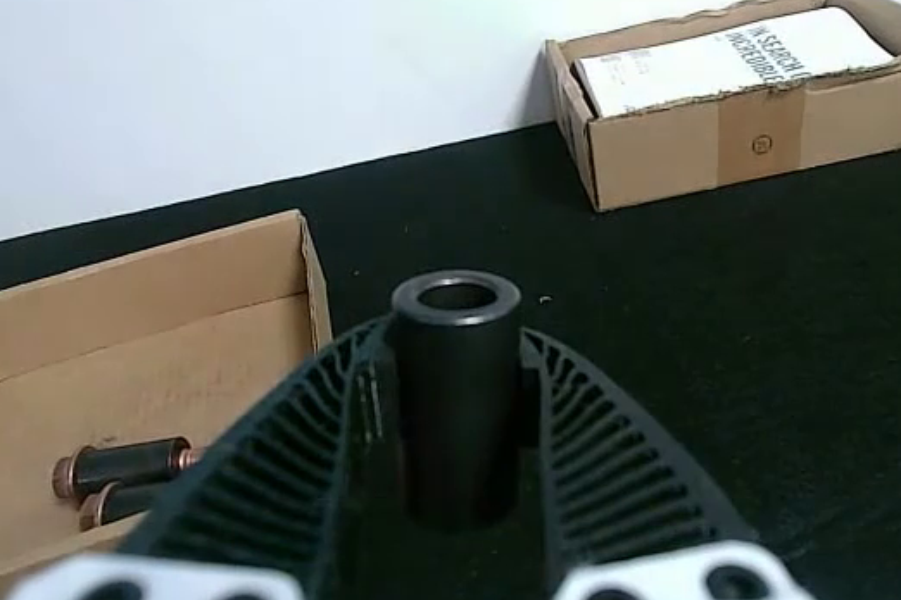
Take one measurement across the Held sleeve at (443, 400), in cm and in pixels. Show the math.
Real span ≈ 1.9 cm
Endpoints: (401, 400), (518, 400)
Span in pixels = 518 - 401 = 117 px
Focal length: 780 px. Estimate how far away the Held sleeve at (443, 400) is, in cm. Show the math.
Distance = focal length × real span / span in pixels = 780 × 1.9 / 117 = 12.7 cm
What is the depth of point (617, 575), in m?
0.078
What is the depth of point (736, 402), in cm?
27.9
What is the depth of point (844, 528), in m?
0.232
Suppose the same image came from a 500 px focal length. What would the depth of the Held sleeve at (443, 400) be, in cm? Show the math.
Distance = focal length × real span / span in pixels = 500 × 1.9 / 117 = 8.1 cm
